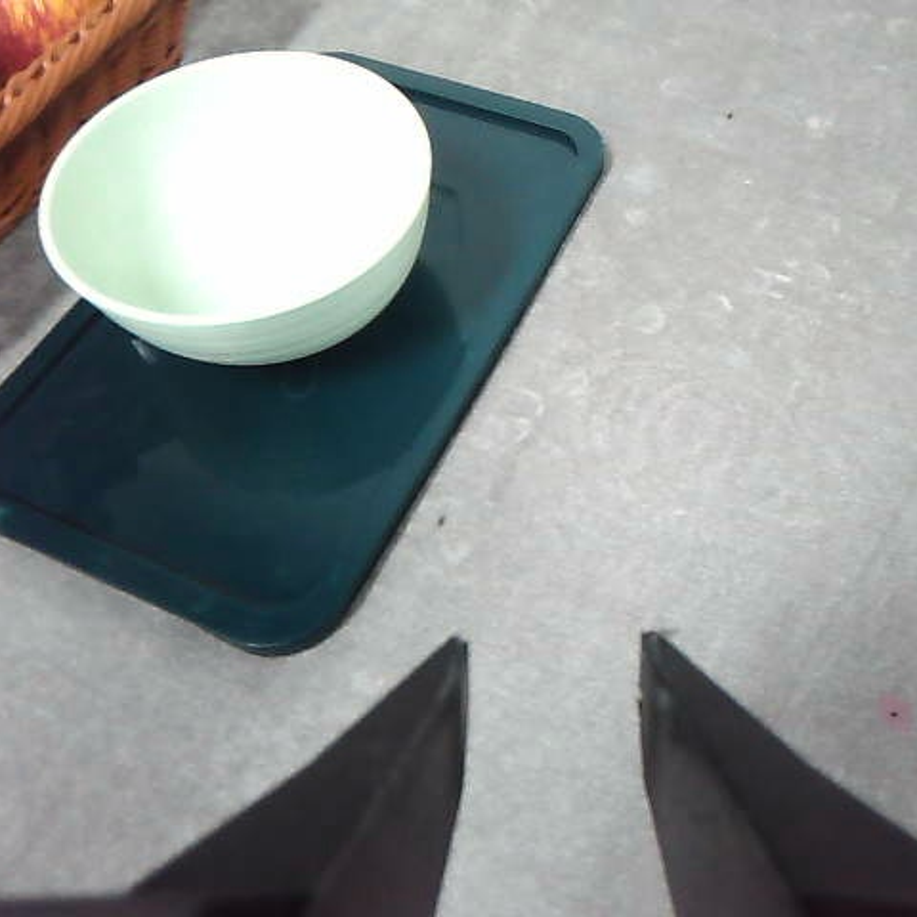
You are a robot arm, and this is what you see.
the bowl located at 235,209 breadth (centimeters)	13
real distance the red apple located at 10,33 to the bowl located at 235,209 (centimeters)	13
the tray located at 235,495 depth estimate (centimeters)	30
